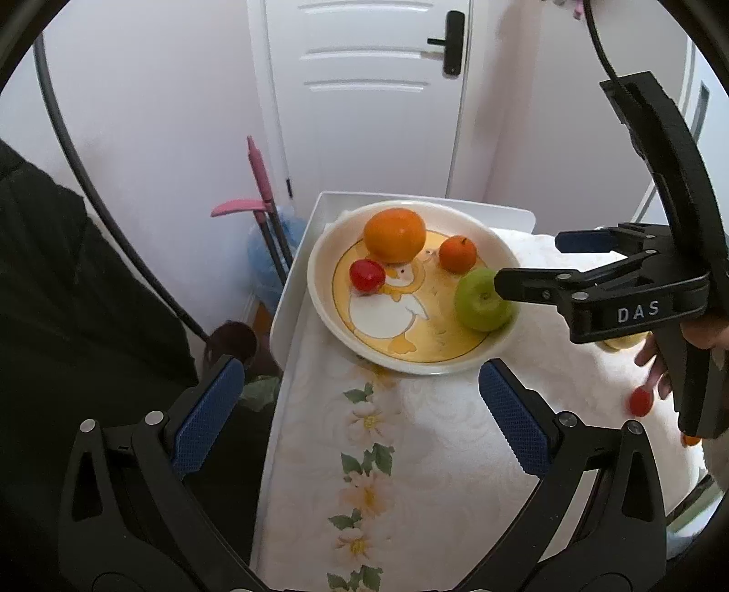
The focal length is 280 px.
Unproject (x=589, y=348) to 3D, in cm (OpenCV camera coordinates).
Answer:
(24.2, 7.3, 22.2)

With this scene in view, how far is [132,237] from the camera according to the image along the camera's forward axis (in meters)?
0.443

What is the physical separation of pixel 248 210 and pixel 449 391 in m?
0.410

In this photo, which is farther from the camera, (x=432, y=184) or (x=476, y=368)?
(x=432, y=184)

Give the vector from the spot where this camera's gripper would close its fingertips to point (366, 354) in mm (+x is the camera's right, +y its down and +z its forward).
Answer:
(2, 17, 61)

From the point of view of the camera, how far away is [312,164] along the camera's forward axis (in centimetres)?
117.4

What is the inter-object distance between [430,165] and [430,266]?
100.6cm

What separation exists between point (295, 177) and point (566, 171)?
1.106 m

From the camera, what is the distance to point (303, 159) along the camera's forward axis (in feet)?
3.782

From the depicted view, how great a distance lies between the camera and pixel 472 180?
1.162 meters

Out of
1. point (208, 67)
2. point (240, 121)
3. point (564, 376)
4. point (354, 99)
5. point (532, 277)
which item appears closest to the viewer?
point (532, 277)

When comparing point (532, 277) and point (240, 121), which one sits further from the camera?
point (240, 121)

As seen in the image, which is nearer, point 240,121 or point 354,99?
point 240,121

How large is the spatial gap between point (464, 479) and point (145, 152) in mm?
749

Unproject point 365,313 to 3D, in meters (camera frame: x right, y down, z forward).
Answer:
(0.002, 0.028, 0.248)

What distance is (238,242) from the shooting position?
0.963 metres

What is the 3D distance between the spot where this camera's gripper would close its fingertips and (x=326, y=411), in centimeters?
9.6

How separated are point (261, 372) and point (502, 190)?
3.730ft

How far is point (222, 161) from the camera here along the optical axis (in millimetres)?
767

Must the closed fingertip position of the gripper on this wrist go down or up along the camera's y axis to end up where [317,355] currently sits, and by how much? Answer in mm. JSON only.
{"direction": "down", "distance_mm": 27}

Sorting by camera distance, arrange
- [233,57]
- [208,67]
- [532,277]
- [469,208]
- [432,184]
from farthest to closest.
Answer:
[432,184]
[233,57]
[208,67]
[469,208]
[532,277]

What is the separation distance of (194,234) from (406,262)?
664 mm

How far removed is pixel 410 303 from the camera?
253mm

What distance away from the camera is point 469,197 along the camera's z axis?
123.8 centimetres

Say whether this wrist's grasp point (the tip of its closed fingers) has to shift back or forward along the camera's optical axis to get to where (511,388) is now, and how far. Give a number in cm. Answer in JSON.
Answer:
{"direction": "back", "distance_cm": 4.8}

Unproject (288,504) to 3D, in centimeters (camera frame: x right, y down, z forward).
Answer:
(-5.3, 15.9, 14.7)

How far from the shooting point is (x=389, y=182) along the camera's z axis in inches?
48.35
